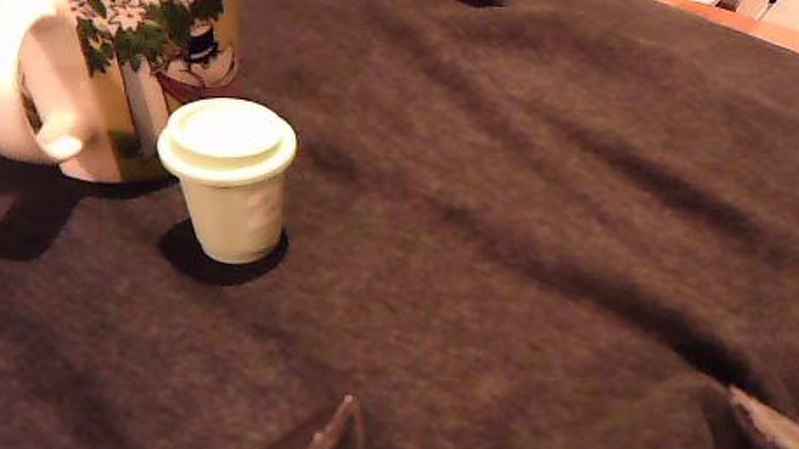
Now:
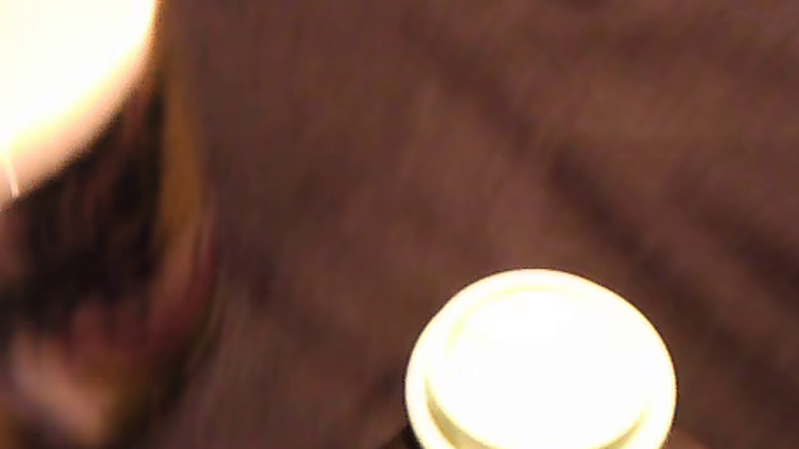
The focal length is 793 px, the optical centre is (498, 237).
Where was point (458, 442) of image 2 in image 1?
moved
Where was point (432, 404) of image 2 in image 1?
moved
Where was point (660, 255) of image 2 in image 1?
[514, 103]
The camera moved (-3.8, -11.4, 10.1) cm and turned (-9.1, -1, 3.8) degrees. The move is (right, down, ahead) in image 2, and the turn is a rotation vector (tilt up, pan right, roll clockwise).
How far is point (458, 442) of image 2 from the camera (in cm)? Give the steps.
Same point in image 1: it moved, so can't triangulate
Depth ≈ 9.2 cm
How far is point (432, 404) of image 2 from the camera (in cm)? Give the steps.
Same point in image 1: it moved, so can't triangulate
Depth ≈ 9.4 cm
